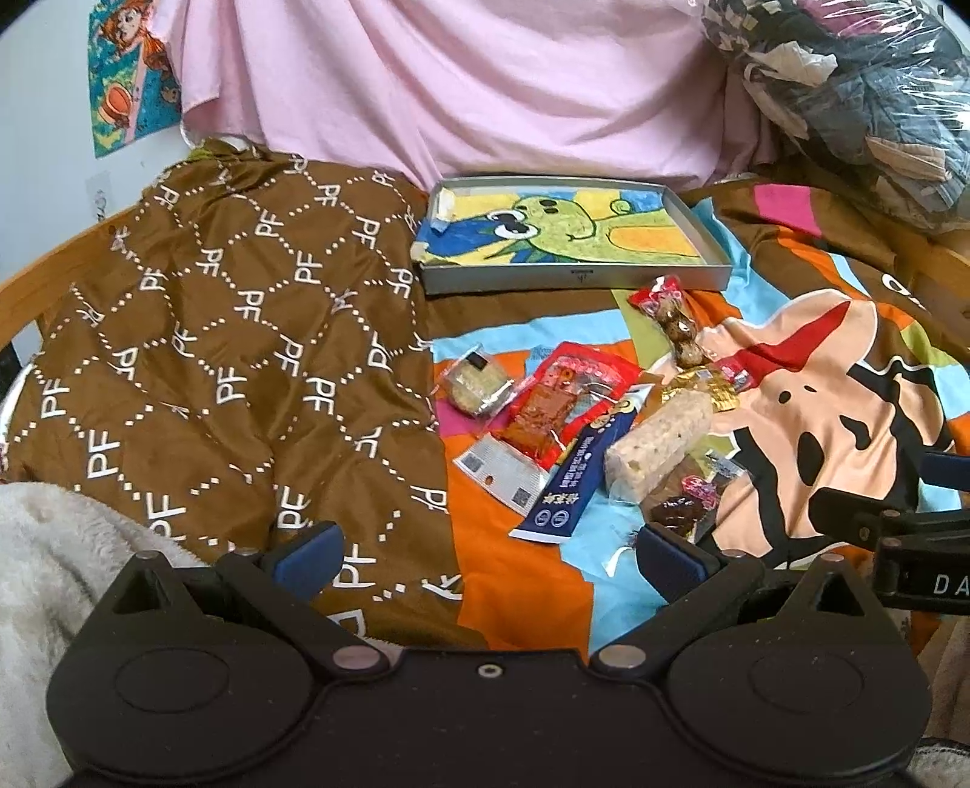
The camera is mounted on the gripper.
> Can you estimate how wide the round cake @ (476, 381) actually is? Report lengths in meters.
0.053
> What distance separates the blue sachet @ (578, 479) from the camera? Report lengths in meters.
0.292
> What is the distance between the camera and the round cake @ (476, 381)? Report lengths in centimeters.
36.5
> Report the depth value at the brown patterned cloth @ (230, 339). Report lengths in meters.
0.330
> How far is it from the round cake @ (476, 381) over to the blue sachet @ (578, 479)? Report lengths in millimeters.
122
